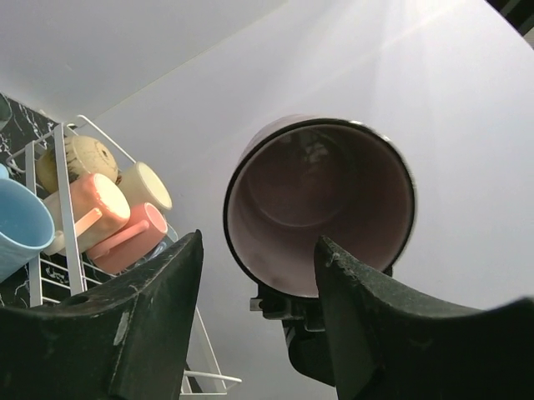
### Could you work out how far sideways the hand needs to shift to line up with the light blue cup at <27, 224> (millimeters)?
267 mm to the left.

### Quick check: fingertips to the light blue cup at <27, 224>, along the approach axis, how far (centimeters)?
13.6 cm.

